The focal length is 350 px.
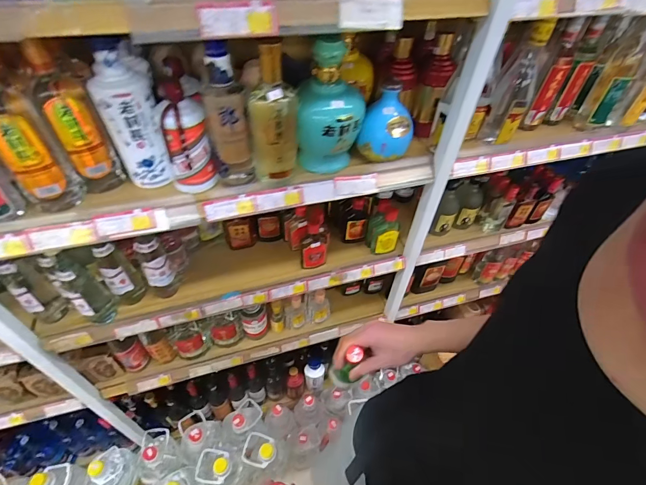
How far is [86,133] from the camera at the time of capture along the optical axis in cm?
56.6

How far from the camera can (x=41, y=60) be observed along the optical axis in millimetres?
481

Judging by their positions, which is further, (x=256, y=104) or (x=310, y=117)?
(x=310, y=117)

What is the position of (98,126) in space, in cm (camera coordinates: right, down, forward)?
(-36.3, -18.8, 56.6)

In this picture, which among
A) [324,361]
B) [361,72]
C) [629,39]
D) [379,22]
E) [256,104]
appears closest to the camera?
[379,22]

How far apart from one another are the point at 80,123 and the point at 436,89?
672 millimetres

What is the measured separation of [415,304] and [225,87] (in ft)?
3.118

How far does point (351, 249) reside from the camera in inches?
37.71

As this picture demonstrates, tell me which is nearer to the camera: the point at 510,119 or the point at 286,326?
the point at 510,119

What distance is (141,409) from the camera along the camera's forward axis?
124.9 cm

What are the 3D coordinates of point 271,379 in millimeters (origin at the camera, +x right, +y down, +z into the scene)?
(-203, 543, 1387)

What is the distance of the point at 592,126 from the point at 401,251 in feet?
1.915

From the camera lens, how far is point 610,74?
2.656 feet

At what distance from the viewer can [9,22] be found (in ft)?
1.246

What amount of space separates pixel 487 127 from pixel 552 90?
18.0 cm

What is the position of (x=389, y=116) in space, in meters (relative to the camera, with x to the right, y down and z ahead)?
(0.126, -0.237, 0.658)

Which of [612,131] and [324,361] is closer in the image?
[612,131]

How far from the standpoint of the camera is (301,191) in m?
0.671

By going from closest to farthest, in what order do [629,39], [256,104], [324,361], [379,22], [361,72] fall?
1. [379,22]
2. [256,104]
3. [361,72]
4. [629,39]
5. [324,361]

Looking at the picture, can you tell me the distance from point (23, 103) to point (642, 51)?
3.911ft

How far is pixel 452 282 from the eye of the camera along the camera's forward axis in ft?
4.158

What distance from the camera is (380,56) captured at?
0.738 meters

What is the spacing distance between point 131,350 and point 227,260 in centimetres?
36.8
